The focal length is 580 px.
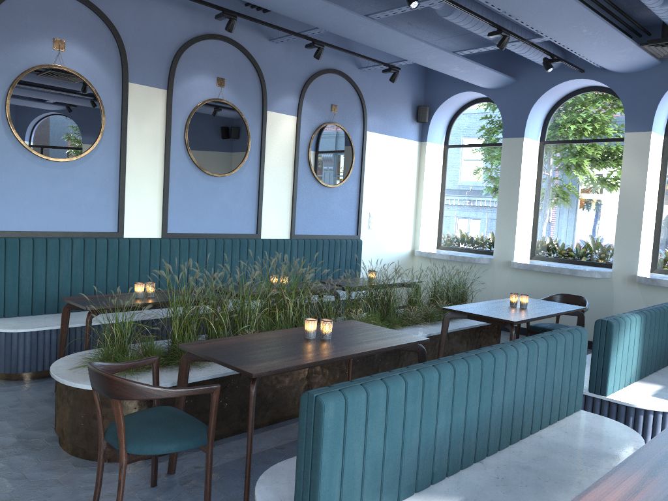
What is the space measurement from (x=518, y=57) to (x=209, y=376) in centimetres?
639

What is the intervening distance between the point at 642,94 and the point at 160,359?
245 inches

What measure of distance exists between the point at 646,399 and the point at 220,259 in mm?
4405

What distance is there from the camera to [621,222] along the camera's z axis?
6990 millimetres

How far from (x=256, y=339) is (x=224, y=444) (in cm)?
81

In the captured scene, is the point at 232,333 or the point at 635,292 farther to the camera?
the point at 635,292

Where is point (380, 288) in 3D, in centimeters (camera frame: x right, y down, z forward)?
(45, 36, 553)

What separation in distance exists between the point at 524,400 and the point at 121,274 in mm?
4185

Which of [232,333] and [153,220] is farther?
[153,220]

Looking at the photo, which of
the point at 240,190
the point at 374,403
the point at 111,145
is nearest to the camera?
the point at 374,403

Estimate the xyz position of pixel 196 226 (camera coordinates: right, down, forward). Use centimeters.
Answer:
(-152, -27, 636)

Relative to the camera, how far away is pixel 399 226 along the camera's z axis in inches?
350

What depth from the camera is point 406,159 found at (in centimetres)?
885

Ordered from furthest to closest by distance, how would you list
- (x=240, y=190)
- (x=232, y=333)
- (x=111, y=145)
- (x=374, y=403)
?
1. (x=240, y=190)
2. (x=111, y=145)
3. (x=232, y=333)
4. (x=374, y=403)

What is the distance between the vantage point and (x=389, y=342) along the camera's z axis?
11.8 ft

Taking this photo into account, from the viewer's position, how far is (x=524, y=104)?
7.85 m

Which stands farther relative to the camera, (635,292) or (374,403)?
(635,292)

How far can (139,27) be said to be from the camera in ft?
18.7

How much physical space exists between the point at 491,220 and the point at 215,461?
6356 mm

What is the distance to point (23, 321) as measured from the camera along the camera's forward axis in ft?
16.2

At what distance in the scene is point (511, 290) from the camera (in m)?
8.01

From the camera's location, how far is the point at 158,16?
5.83m

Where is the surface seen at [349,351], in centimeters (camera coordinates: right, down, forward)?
(9, 58, 333)
